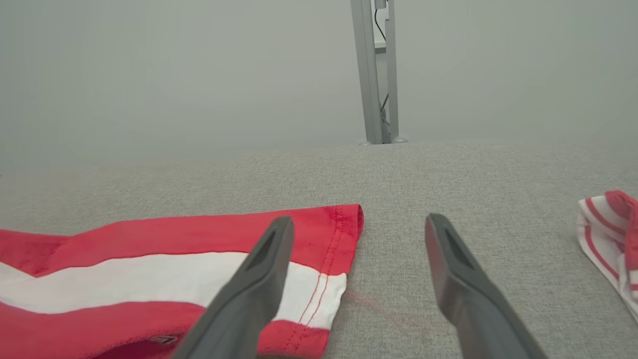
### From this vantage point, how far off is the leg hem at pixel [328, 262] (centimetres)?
19.9 centimetres

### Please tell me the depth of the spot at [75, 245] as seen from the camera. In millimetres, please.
245 millimetres

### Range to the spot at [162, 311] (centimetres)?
16.6 centimetres

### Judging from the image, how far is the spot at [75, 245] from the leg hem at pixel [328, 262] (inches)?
7.2 inches

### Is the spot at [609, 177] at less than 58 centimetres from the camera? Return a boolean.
True

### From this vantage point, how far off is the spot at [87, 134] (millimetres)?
810 millimetres

